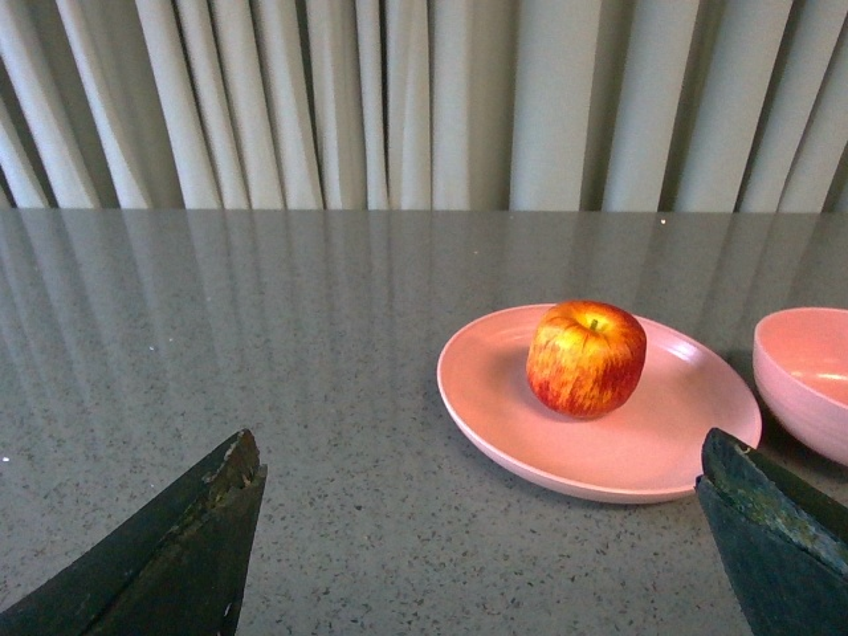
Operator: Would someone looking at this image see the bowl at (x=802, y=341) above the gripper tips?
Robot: yes
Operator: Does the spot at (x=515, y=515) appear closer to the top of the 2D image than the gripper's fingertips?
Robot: no
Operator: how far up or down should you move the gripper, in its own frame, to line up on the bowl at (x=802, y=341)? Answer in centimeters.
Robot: down 12.0 cm
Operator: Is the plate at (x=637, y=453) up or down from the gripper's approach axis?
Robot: down
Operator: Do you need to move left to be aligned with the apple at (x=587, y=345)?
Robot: no
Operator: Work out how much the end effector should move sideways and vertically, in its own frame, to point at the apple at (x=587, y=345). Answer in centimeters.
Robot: right 8.4 cm, down 9.0 cm
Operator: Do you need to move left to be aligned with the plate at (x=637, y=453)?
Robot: no
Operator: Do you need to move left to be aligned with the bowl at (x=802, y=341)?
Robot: no
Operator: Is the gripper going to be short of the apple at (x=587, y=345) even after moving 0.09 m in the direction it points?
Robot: yes
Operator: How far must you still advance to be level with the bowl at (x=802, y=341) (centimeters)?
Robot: 22.8 cm
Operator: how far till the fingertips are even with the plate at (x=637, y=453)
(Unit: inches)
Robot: 6.0 in
